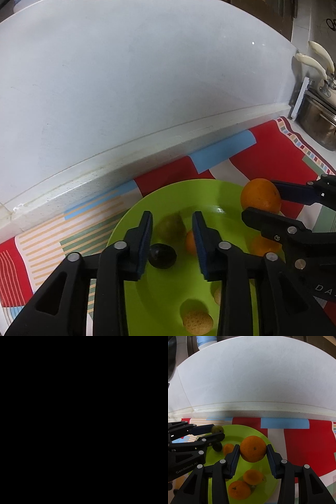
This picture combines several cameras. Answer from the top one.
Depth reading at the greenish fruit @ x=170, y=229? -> about 15.5 centimeters
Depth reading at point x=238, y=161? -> about 24.5 centimeters
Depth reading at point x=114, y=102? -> about 14.3 centimeters
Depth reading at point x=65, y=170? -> about 15.7 centimeters
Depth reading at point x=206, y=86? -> about 19.0 centimeters
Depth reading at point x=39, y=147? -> about 12.0 centimeters
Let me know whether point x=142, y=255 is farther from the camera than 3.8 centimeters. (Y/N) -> Y
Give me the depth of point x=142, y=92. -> about 15.3 centimeters
